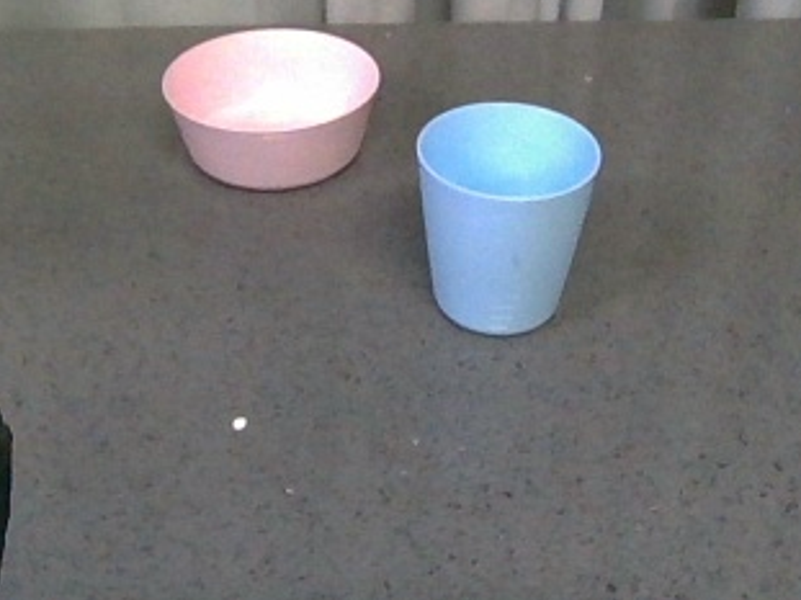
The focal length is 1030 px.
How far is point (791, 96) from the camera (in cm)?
64.7
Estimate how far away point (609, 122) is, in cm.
62.1
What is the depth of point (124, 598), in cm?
34.8
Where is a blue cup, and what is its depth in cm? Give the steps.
Position in the image: (508, 171)
Edges: (509, 104), (509, 333)
Size in the image = 333 - 104 = 229 px
True size: about 10.5 cm
Distance = focal length * true size / size in the image = 1030 * 10.5 / 229 = 47.2 cm
